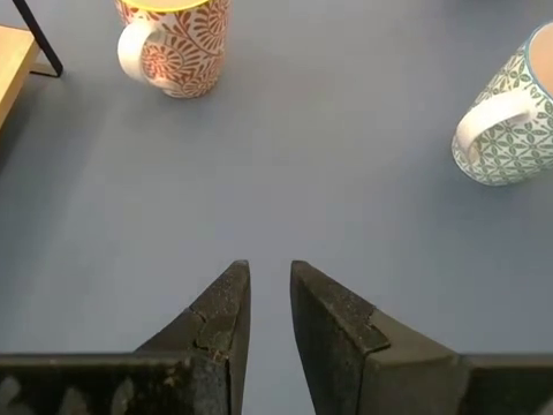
Q1. To tow the teal-patterned mug further from the centre of the photo, which side of it should the rope be tied to, left or right?
A1. right

Q2. If this photo were printed on clear film and viewed from the back, would the cup be on the left or right of the teal-patterned mug?
A2. right

Q3. If one arm comes in from the left edge of the photo and another from the right, which arm is nearer to the cup, right or left?
A3. left

